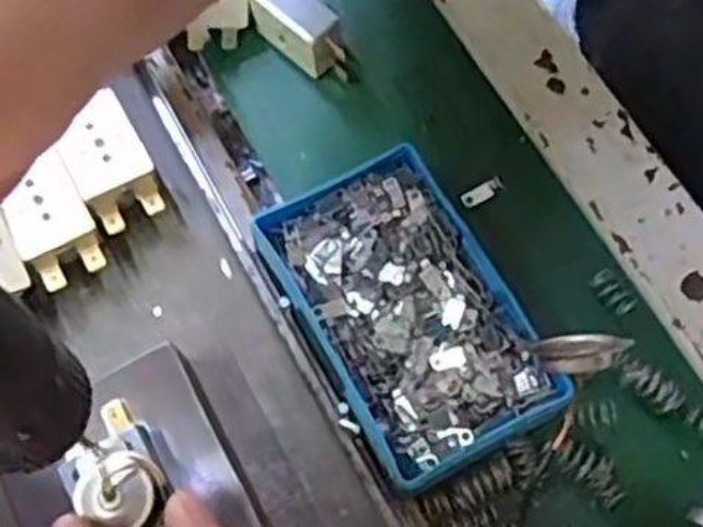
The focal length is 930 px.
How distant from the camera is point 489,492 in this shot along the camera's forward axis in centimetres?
32.8

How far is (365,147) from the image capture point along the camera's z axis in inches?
15.17

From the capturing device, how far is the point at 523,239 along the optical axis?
0.37 metres

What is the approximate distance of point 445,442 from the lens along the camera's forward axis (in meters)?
0.33

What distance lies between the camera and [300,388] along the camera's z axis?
322 mm

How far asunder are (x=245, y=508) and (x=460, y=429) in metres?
0.09

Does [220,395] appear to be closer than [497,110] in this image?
Yes

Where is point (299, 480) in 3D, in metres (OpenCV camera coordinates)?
(-0.017, 0.072, 0.309)

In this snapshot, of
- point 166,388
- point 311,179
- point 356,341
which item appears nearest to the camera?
point 166,388

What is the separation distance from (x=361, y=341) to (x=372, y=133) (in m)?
0.09

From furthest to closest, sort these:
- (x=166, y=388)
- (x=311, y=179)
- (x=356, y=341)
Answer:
(x=311, y=179), (x=356, y=341), (x=166, y=388)

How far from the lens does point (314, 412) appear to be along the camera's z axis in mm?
319

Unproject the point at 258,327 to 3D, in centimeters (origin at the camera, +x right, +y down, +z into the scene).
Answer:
(-3.3, 2.3, 33.0)

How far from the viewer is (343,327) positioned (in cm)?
34.3

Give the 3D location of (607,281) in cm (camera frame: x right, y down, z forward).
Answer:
(9.8, 0.7, 35.6)

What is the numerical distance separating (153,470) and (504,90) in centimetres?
21.4

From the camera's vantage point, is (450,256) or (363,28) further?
(363,28)

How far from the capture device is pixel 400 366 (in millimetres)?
340

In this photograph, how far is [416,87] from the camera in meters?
0.39

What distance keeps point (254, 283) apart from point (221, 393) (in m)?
0.04

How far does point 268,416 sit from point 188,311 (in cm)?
4.9

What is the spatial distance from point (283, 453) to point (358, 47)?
0.581 ft

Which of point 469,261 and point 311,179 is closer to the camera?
point 469,261
